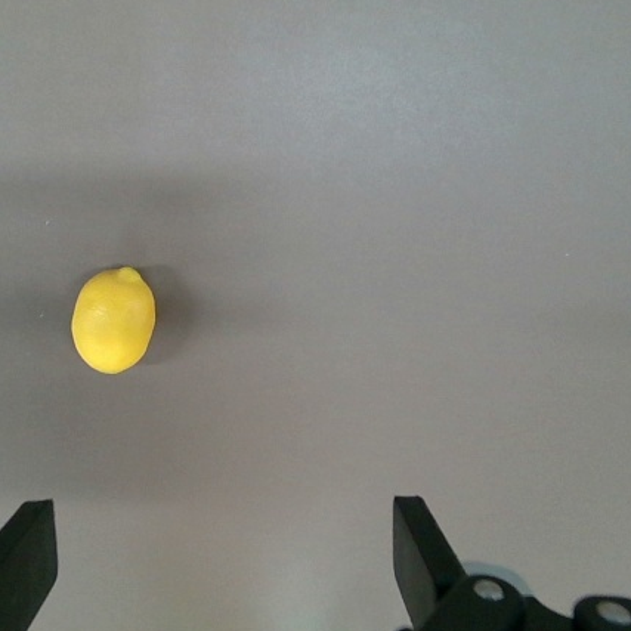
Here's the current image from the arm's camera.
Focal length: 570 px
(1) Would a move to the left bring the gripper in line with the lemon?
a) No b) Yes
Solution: b
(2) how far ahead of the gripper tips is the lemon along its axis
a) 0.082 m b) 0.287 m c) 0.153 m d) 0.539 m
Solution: b
